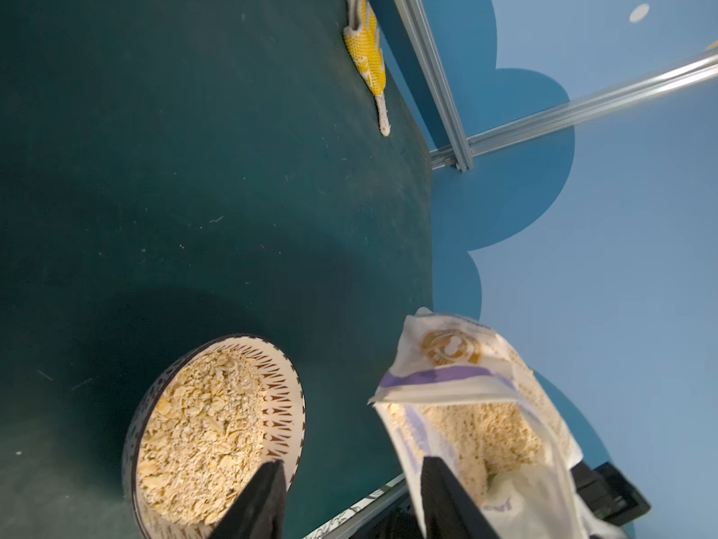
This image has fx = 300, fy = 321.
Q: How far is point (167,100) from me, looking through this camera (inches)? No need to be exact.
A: Point (167,100) sits about 8 in away.
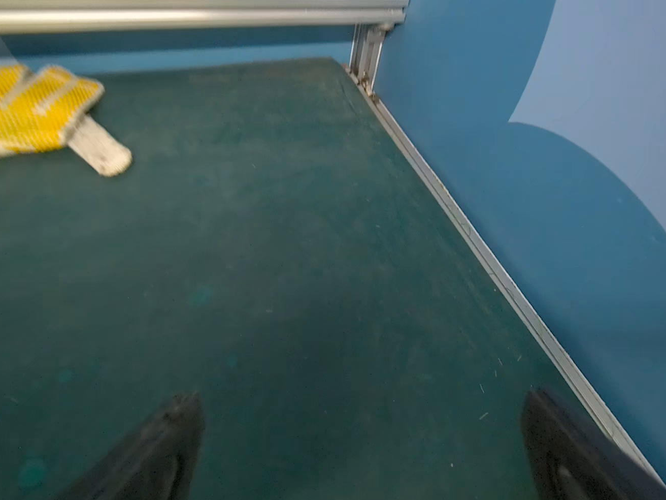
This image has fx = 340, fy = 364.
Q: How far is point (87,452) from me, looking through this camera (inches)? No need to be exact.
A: Point (87,452) sits about 8 in away.
